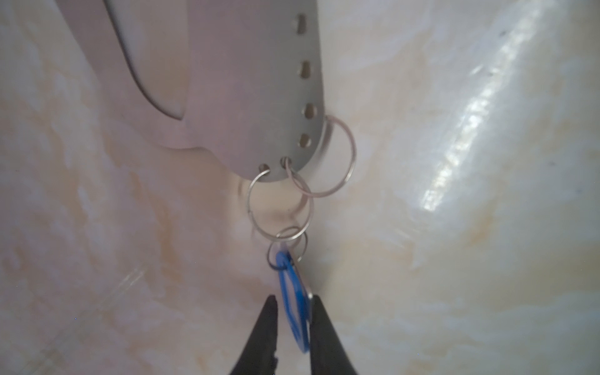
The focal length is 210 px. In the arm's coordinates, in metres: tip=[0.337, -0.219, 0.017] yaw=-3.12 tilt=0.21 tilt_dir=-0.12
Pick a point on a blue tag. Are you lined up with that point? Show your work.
Blue tag: at (291, 289)
Spot straight below the gripper: (292, 295)
Gap right in the picture ≈ -0.001 m
Gap up in the picture ≈ 0.002 m
Picture right, in the arm's axes = (cos(yaw), sin(yaw)) = (cos(-3.12), sin(-3.12)) = (-1.000, -0.022)
Picture up, in the arm's axes = (-sin(yaw), cos(yaw)) = (0.022, -1.000)
Move = gap right × picture right + gap up × picture up = -0.001 × (-1.000, -0.022) + 0.002 × (0.022, -1.000) = (0.001, -0.002) m
Goal = tip + move = (0.337, -0.219) + (0.001, -0.002) = (0.338, -0.221) m
Length of the move = √(0.001² + (-0.002)²) = 0.002 m
Lined up (within 0.02 m)? 0.002 < 0.02, so yes
